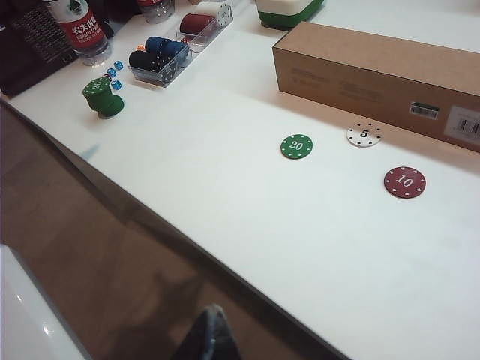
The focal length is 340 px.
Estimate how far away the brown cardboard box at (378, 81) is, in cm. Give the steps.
Real size ≈ 9.2 cm
Opposite edges: (372, 119), (387, 37)
Size in the image = √((387 - 372)² + (119 - 37)²) = 83 px
Distance from the camera = focal length × real size / size in the image = 340 × 9.2 / 83 = 37.7 cm
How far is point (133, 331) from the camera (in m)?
1.05
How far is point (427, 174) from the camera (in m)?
0.35
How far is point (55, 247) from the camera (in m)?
1.33
